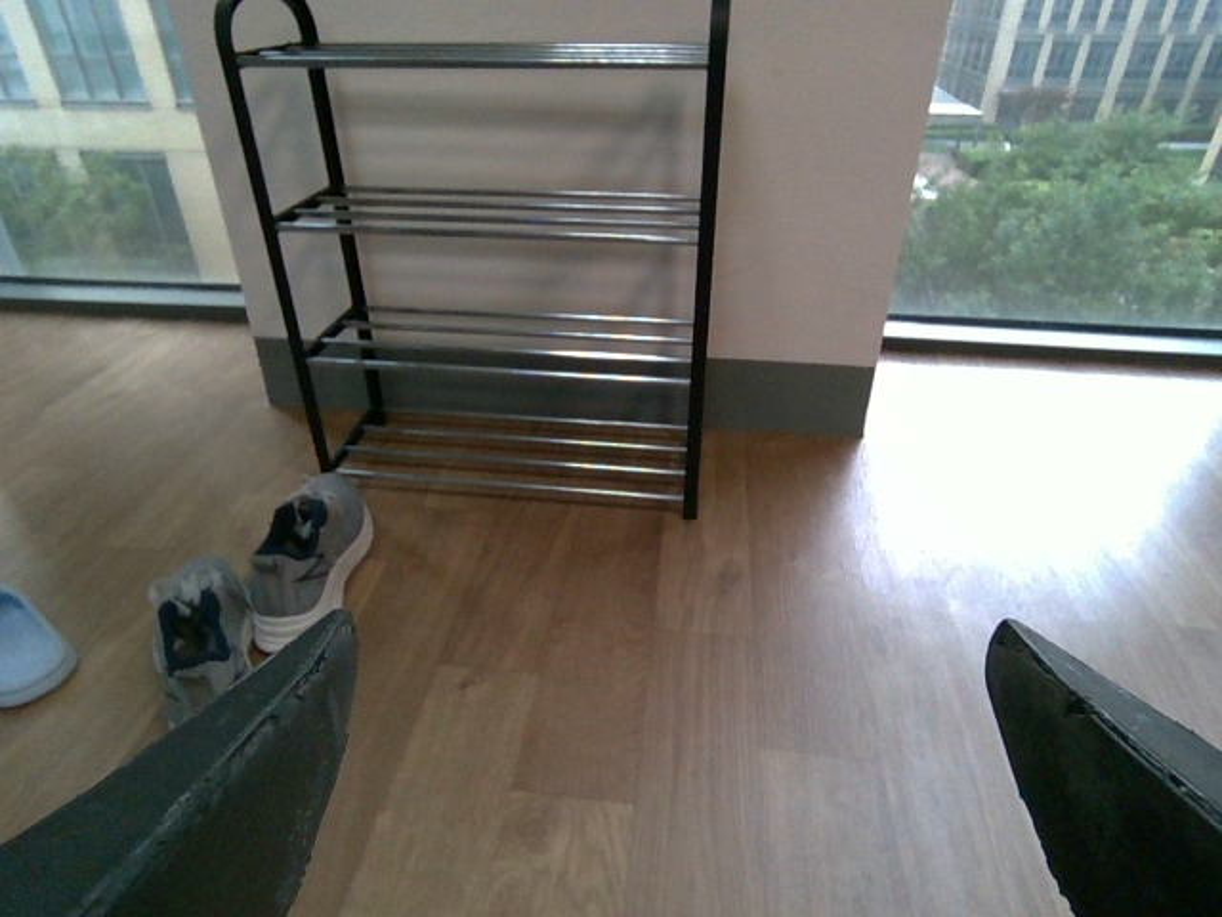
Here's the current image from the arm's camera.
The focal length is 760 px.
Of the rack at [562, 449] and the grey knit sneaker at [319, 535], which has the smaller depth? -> The grey knit sneaker
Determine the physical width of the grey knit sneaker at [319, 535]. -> About 9.3 cm
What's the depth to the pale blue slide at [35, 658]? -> About 73.6 cm
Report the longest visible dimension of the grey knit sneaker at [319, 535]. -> About 19.1 cm
